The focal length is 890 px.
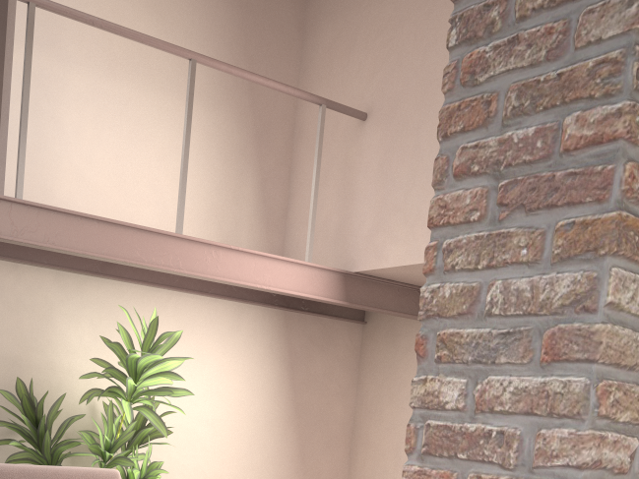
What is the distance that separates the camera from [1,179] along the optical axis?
5.41m

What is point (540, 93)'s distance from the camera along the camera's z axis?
4.93ft

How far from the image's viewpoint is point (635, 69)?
54.2 inches

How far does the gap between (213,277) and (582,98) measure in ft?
12.6

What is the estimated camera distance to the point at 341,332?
6.52 meters

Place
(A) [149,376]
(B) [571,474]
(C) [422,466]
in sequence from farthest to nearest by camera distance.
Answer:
1. (A) [149,376]
2. (C) [422,466]
3. (B) [571,474]

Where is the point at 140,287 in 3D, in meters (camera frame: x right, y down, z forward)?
(-1.11, 0.30, 5.65)

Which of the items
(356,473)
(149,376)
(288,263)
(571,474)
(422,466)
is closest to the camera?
(571,474)

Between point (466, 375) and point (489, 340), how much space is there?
75mm

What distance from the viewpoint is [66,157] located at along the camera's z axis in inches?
220

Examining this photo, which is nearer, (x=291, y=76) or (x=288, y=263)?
(x=288, y=263)

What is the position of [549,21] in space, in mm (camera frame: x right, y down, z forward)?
(355, -322, 1524)

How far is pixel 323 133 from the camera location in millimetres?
5702

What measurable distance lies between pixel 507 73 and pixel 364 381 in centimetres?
507

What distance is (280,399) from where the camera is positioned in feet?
20.2

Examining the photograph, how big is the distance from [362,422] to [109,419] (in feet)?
7.52

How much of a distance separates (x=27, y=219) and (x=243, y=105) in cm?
215

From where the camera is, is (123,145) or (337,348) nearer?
(123,145)

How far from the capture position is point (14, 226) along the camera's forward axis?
4.54m

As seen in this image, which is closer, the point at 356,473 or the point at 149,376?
the point at 149,376

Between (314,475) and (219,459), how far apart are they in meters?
0.80

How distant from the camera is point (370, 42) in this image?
602 cm

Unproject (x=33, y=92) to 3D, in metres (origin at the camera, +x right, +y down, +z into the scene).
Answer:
(-1.64, -0.80, 5.53)
